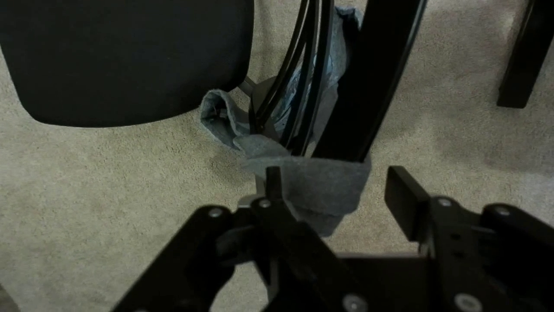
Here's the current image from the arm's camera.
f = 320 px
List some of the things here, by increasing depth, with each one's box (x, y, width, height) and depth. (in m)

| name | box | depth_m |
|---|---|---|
| black table leg | [312, 0, 114, 162] | 0.149 |
| black chair | [0, 0, 425, 161] | 0.539 |
| black table leg | [497, 0, 57, 108] | 0.850 |

